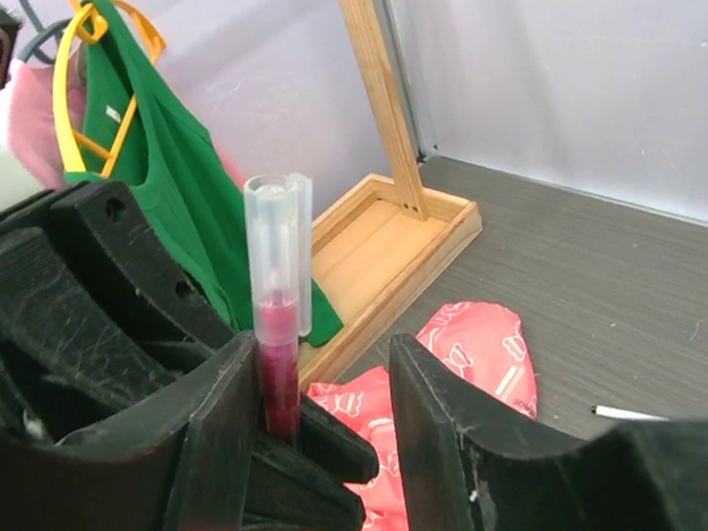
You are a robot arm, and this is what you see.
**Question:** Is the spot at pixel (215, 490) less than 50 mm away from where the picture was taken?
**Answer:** no

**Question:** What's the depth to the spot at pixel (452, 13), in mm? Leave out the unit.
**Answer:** 813

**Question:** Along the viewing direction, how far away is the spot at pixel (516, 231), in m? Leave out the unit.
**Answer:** 0.810

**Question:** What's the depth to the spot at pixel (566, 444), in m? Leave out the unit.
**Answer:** 0.072

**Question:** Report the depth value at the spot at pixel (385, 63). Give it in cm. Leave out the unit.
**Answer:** 71.0

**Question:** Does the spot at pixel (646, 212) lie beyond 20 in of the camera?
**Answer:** yes

